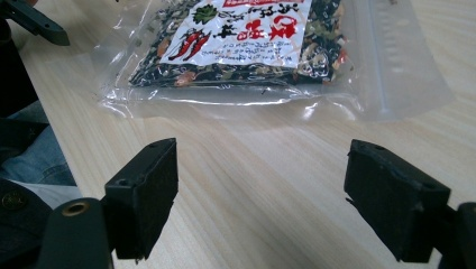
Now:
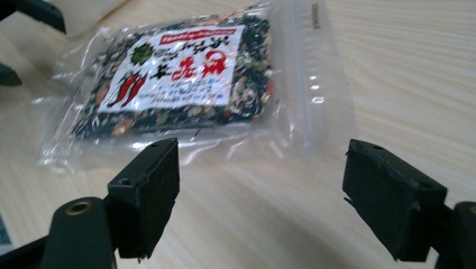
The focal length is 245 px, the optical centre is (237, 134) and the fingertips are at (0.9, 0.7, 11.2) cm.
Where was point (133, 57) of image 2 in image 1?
[195, 16]
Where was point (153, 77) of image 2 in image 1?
[217, 36]
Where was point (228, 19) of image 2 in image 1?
out of view
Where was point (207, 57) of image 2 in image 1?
[275, 21]
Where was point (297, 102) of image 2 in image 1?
[373, 71]
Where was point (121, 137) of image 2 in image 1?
[184, 87]
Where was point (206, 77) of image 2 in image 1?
[274, 40]
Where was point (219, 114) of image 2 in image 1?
[288, 75]
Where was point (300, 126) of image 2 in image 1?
[376, 92]
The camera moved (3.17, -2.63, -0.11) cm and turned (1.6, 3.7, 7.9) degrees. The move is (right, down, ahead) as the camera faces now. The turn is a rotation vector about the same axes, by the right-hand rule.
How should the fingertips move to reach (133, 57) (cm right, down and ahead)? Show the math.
Same point in image 1: (195, 16)
Lens distortion: small
Without the rotation = (195, 16) rotated by (-1.6, -3.7, -7.9) degrees = (164, 31)
Disparity in x = 164 - 133 = 31 px
Pixels from centre = 164 - 237 = -73 px
Depth = (focal length × move right - pixels from centre × move ahead) / disparity = (245 × 3.17 - (-73) × (-0.11)) / 31 = (776.65 - 8.03) / 31 = 768.62 / 31 = 24.8 cm
Right of the camera ≈ -10.7 cm
Down from the camera ≈ -7.8 cm
From the fingertips = (right, down, depth) - fingertips = (-10.7, -7.8, 24.8) - (0.9, 0.7, 11.2) = (-11.6, -8.5, 13.6) cm
If I closed now, would that point be between the fingertips? no
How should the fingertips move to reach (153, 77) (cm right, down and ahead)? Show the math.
Same point in image 1: (217, 36)
Lens distortion: small
Without the rotation = (217, 36) rotated by (-1.6, -3.7, -7.9) degrees = (188, 48)
Disparity in x = 188 - 153 = 35 px
Pixels from centre = 188 - 237 = -49 px
Depth = (focal length × move right - pixels from centre × move ahead) / disparity = (245 × 3.17 - (-49) × (-0.11)) / 35 = (776.65 - 5.39) / 35 = 771.26 / 35 = 22.0 cm
Right of the camera = (x - centre x) × depth / focal length = (153 - 237) × 22.0 / 245 = -7.5 cm
Down from the camera = (y - centre y) × depth / focal length = (77 - 134) × 22.0 / 245 = -5.1 cm
From the fingertips = (right, down, depth) - fingertips = (-7.5, -5.1, 22.0) - (0.9, 0.7, 11.2) = (-8.4, -5.8, 10.8) cm
If I closed now, would that point be between the fingertips? no
